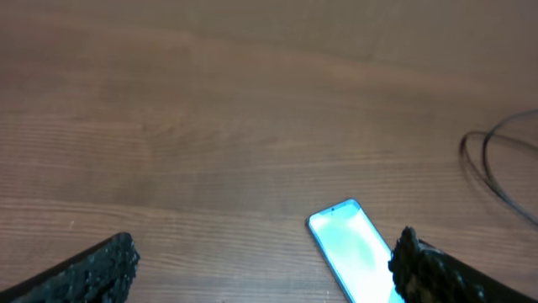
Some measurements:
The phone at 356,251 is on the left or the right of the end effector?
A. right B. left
A

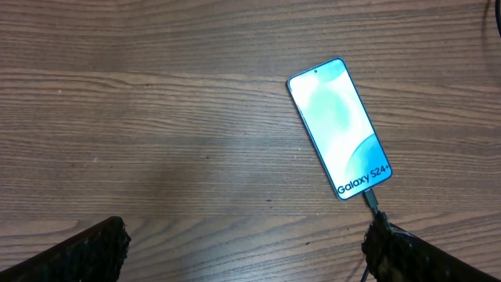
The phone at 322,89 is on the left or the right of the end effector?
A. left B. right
B

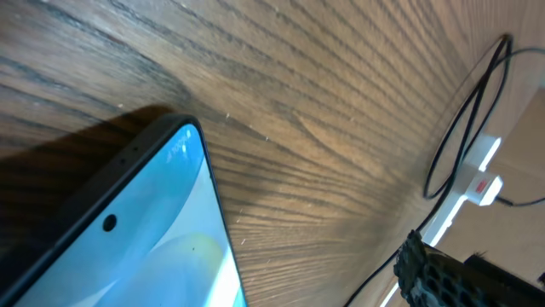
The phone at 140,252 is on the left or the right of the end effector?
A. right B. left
B

